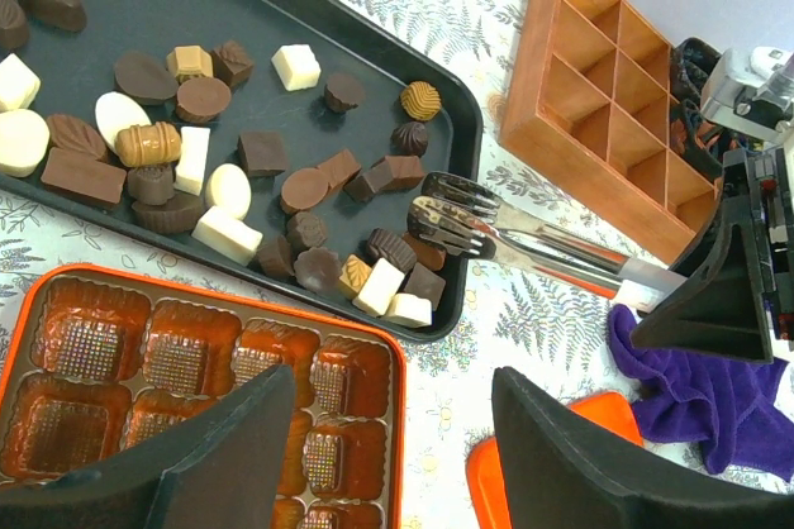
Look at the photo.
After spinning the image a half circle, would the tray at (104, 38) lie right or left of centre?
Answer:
right
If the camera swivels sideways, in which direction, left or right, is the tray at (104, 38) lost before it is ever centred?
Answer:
right
